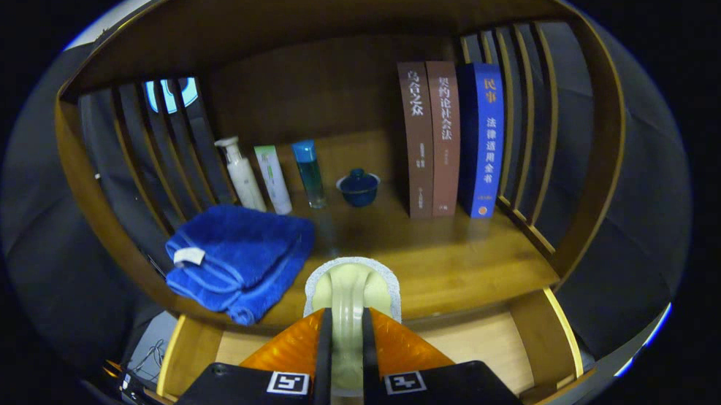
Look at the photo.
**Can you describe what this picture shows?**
A gripper with orange fingers holds a pale object in front of a wooden shelf with books, toiletries, a lidded blue cup and a blue towel, above an open drawer.

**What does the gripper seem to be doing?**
Moving a pale object near an open drawer

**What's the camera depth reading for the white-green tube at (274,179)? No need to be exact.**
16 inches

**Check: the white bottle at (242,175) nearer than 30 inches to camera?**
yes

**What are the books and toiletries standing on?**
A wooden shelf

